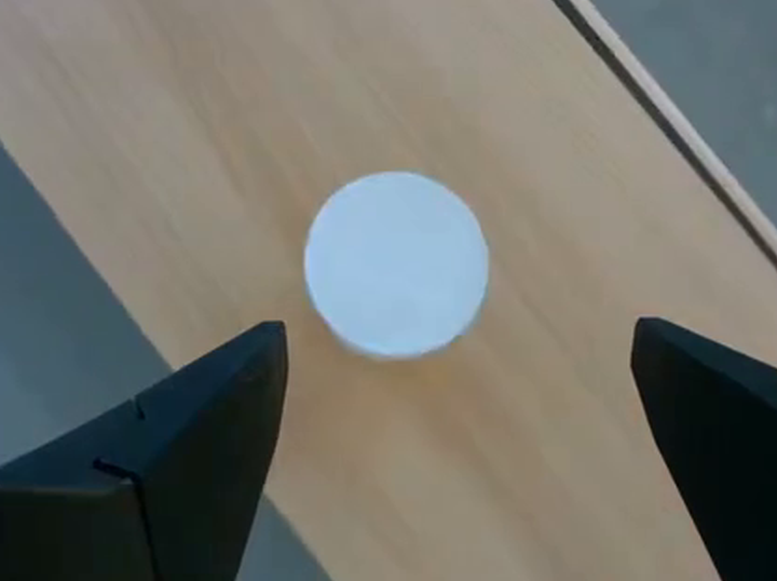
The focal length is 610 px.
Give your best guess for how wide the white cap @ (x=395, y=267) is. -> Around 4 centimeters
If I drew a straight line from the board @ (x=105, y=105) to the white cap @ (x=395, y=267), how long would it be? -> Around 13 centimeters
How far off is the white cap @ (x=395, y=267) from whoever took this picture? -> Around 14 centimeters
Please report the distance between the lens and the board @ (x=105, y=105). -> Around 21 centimeters
